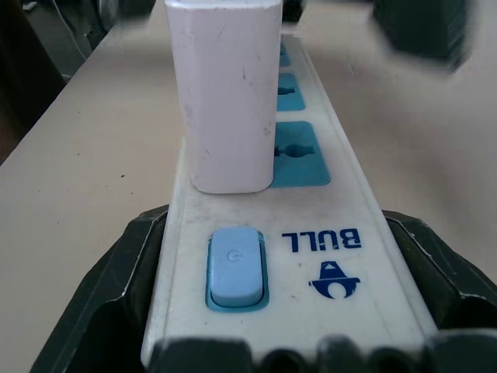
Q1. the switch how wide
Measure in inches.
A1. 0.4 in

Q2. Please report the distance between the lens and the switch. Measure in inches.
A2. 2.5 in

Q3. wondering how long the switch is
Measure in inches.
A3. 0.7 in

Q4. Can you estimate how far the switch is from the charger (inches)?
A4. 1.5 in

